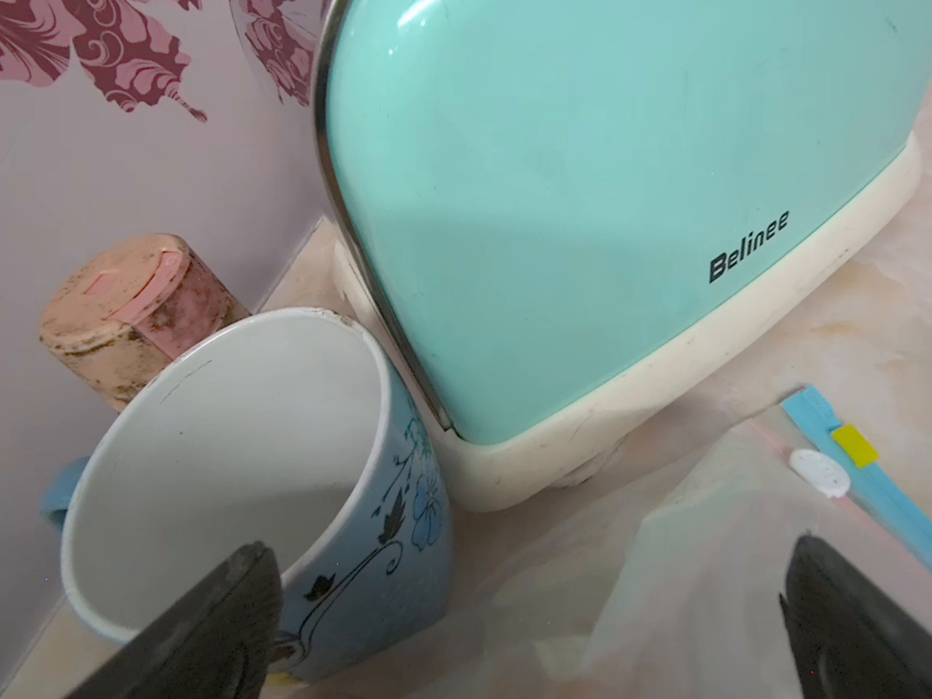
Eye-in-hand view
Which horizontal and vertical shift centers the end effector on the mint toaster in centimeters?
Answer: Right 2.6 cm, then up 5.2 cm.
Which horizontal and vertical shift centers the end effector on the small capped jar in centimeters?
Answer: Left 11.3 cm, then up 0.9 cm.
Which side of the fingers is the blue-and-white mug on, and how far over in centimeters?
Answer: Left 8.1 cm.
